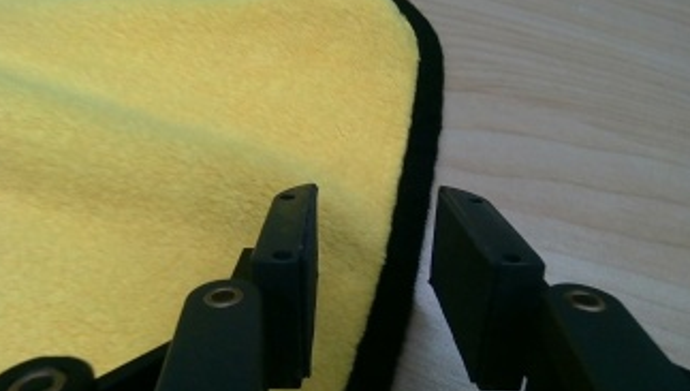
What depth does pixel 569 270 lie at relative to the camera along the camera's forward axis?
124 mm

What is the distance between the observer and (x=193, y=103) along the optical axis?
0.447ft

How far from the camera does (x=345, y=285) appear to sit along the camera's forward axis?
0.103m

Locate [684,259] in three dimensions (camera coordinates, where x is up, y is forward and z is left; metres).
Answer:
(-0.018, 0.129, -0.095)

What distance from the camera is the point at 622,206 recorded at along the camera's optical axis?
0.136m

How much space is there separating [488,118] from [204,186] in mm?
92

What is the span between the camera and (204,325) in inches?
2.38

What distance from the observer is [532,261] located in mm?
69

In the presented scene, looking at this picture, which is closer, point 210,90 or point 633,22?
point 210,90

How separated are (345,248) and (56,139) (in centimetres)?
6.9

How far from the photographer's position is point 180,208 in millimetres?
101

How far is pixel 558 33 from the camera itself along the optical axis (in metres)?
0.174

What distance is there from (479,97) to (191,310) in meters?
0.120

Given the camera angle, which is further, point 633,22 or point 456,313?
point 633,22

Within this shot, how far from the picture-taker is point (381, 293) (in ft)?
0.372

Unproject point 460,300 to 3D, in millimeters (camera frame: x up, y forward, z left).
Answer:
(-19, 82, -20)

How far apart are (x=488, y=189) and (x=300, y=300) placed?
0.266 feet

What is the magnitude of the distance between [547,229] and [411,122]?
1.96 inches

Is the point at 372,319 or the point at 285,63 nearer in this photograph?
the point at 372,319

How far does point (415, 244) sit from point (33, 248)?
0.289 feet

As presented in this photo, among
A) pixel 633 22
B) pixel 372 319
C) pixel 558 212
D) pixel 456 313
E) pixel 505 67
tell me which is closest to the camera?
pixel 456 313

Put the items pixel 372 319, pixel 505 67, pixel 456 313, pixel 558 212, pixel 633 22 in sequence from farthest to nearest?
pixel 633 22, pixel 505 67, pixel 558 212, pixel 372 319, pixel 456 313

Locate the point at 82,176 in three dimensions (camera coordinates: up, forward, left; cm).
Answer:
(0.4, 10.2, 5.8)
